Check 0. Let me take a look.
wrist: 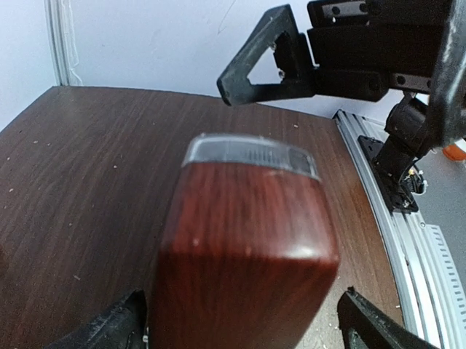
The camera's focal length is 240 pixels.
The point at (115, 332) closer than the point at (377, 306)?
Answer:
Yes.
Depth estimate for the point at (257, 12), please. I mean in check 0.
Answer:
~41.6 centimeters.
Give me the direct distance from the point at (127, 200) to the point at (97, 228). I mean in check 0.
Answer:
~5.3 centimeters.
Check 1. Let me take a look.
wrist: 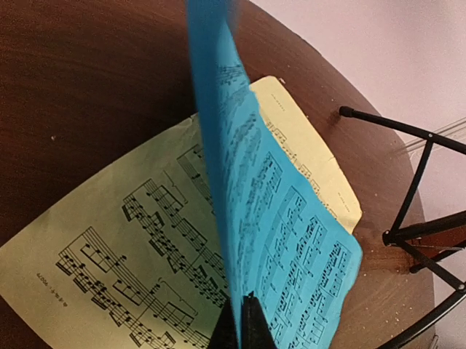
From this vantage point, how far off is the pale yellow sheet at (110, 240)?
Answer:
~11.6 centimeters.
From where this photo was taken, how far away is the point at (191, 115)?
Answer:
~17.8 centimeters.
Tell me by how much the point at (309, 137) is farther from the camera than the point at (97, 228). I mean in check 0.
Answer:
~19.6 centimeters.
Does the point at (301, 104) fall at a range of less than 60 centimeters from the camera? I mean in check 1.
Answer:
Yes.
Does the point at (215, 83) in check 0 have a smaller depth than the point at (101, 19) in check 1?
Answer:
No.
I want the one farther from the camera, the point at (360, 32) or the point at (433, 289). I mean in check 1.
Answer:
The point at (433, 289).
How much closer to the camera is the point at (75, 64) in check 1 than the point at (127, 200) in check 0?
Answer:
15.4 centimeters.
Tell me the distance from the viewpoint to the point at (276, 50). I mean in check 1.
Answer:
~30.9 centimeters.
